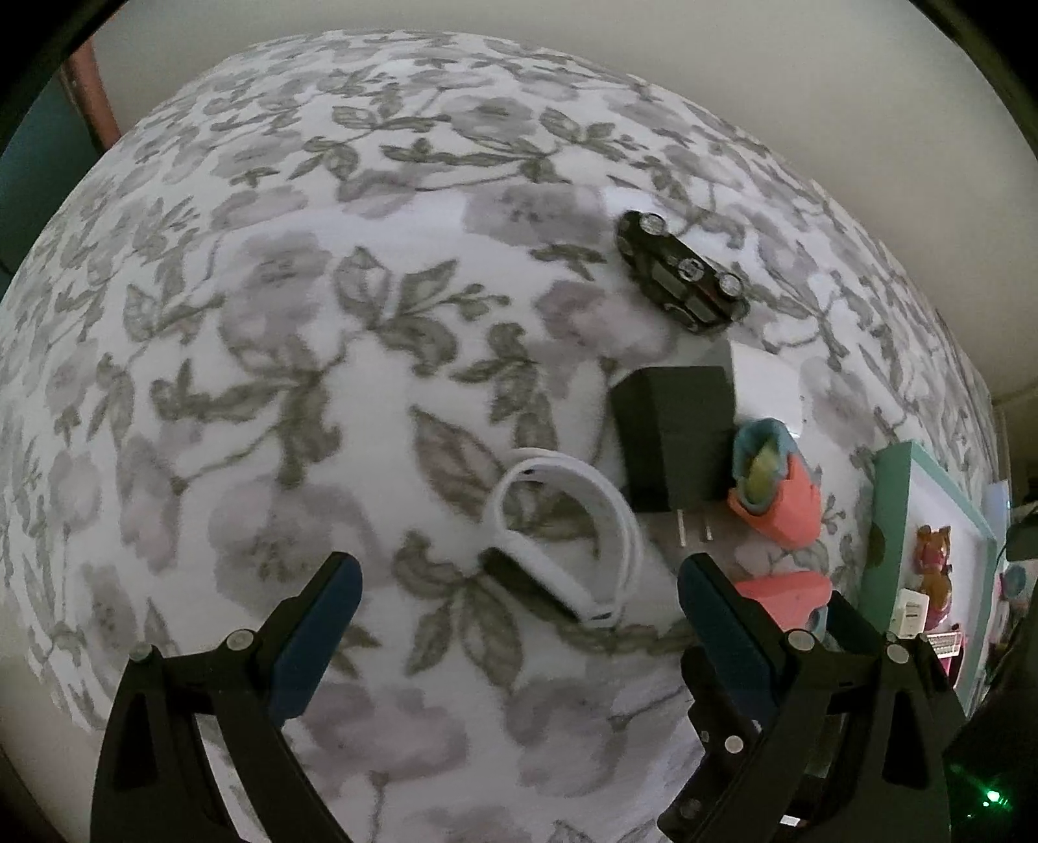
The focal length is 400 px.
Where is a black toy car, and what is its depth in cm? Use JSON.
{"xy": [704, 297], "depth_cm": 15.1}
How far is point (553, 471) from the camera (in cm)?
13.9
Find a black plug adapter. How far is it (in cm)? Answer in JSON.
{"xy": [675, 414], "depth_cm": 13.0}
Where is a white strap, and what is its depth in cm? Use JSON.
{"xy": [564, 472], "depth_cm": 13.8}
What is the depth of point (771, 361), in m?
0.148
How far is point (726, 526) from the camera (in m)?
0.154
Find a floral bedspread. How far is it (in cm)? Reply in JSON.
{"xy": [344, 276], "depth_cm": 15.5}
